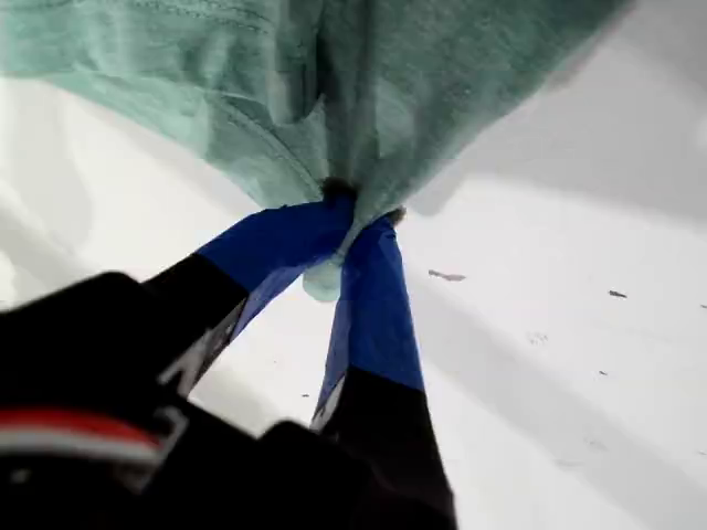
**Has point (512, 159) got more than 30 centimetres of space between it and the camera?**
No.

